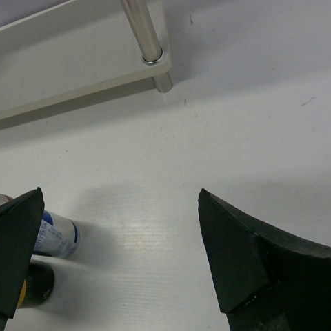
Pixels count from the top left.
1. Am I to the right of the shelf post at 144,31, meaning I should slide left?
nope
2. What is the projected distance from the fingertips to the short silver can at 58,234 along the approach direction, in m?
It's 0.057 meters.
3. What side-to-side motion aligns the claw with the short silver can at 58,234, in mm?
It comes to 78 millimeters to the left.
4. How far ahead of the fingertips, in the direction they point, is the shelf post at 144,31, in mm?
Around 231 millimeters forward.
